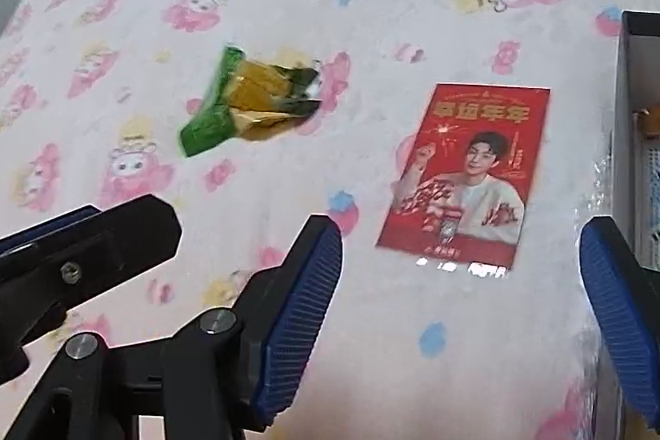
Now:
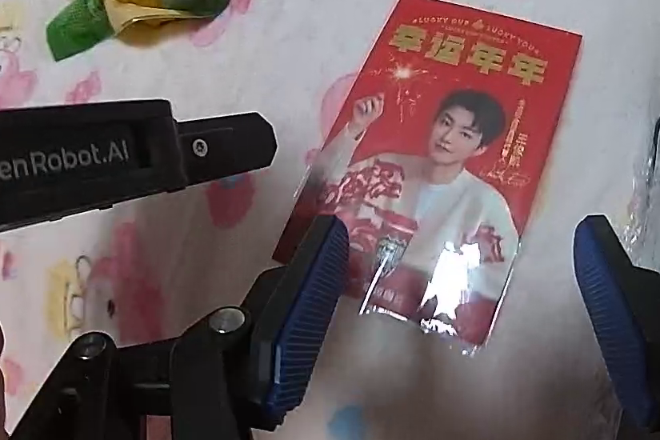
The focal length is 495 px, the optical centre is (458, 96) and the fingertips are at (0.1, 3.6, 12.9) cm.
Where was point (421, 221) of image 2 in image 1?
[465, 207]
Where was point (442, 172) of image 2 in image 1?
[475, 179]
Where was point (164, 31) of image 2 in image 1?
[276, 128]
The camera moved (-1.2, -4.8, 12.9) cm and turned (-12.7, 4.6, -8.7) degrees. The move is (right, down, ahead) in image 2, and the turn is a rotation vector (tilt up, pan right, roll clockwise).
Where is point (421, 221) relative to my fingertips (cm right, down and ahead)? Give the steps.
Same point in image 1: (465, 207)
Lens distortion: small
Without the rotation = (465, 207) rotated by (12.7, -4.6, 8.7) degrees = (417, 93)
Shift in y = 93 - 221 = -128 px
Pixels from centre = 93 - 96 = -3 px
Depth = (focal length · move down - pixels from centre · move ahead) / shift = (495 · (-4.8) - (-3) · 12.9) / (-128) = (-2376 - (-38.7)) / (-128) = -2337.3 / (-128) = 18.3 cm
Right of the camera = (x - centre x) · depth / focal length = (421 - 458) · 18.3 / 495 = -1.4 cm
Down from the camera = (y - centre y) · depth / focal length = (221 - 96) · 18.3 / 495 = 4.6 cm
Offset = (right, down, depth) - fingertips = (-1.4, 4.6, 18.3) - (0.1, 3.6, 12.9) = (-1.5, 1.0, 5.4) cm
Between the fingers? no
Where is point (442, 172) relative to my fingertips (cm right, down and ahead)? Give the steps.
Same point in image 1: (475, 179)
Lens distortion: small
Without the rotation = (475, 179) rotated by (12.7, -4.6, 8.7) degrees = (431, 67)
Shift in y = 67 - 172 = -105 px
Pixels from centre = 67 - 96 = -29 px
Depth = (focal length · move down - pixels from centre · move ahead) / shift = (495 · (-4.8) - (-29) · 12.9) / (-105) = (-2376 - (-374.1)) / (-105) = -2001.9 / (-105) = 19.1 cm
Right of the camera = (x - centre x) · depth / focal length = (442 - 458) · 19.1 / 495 = -0.6 cm
Down from the camera = (y - centre y) · depth / focal length = (172 - 96) · 19.1 / 495 = 2.9 cm
Offset = (right, down, depth) - fingertips = (-0.6, 2.9, 19.1) - (0.1, 3.6, 12.9) = (-0.7, -0.7, 6.2) cm
Between the fingers? no
